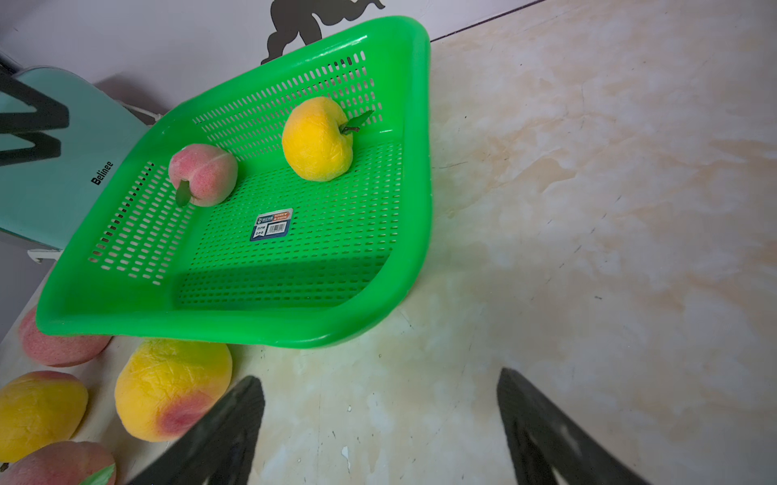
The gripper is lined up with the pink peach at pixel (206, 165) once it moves 21.9 centimetres left and 0.9 centimetres up.
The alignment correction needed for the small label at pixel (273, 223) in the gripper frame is 12.7 centimetres left and 4.2 centimetres down.
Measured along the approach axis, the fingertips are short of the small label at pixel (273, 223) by 22.8 centimetres.
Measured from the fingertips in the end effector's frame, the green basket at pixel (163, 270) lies 26.4 centimetres left, 9.4 centimetres down and 21.1 centimetres forward.
